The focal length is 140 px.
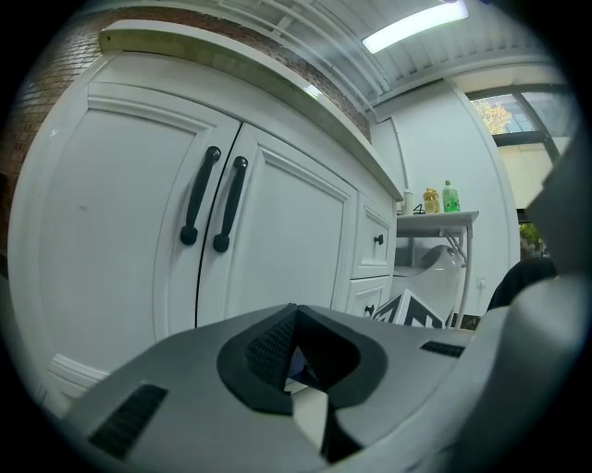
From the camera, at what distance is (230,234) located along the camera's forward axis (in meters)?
0.169

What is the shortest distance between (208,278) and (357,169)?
417 mm

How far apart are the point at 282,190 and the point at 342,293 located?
26.5 cm

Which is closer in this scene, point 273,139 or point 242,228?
point 242,228

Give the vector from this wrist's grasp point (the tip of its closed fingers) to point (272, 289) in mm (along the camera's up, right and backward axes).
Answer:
(-32, -44, -96)

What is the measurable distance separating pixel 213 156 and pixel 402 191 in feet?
2.379

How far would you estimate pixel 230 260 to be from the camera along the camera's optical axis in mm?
171

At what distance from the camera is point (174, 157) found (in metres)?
0.127

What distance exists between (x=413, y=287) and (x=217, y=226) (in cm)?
98.9

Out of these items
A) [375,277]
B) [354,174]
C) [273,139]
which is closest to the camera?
[273,139]

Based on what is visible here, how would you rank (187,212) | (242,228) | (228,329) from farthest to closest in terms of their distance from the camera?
1. (242,228)
2. (187,212)
3. (228,329)

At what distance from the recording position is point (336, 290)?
0.965 ft

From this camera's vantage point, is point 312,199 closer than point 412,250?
Yes

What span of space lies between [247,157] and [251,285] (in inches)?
7.24

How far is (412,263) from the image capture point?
1048 millimetres

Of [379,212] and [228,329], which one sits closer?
[228,329]

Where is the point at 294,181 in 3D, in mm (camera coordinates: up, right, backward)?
(91, -1, -231)

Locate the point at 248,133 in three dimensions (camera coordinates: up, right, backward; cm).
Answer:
(15.4, -7.2, -18.0)

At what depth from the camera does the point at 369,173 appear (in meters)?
0.396

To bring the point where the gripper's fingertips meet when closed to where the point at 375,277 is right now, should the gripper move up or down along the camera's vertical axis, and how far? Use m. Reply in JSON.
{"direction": "down", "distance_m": 0.091}

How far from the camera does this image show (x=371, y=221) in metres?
0.397

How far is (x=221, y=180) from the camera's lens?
0.163 metres

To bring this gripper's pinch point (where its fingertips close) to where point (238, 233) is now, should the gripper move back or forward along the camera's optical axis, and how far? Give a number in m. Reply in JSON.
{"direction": "forward", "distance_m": 0.066}

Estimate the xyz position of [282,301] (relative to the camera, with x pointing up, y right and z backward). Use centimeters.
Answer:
(-11.1, -2.1, -21.6)

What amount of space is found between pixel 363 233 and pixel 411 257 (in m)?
1.143

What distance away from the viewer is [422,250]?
3.358 feet

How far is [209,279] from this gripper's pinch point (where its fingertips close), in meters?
0.124
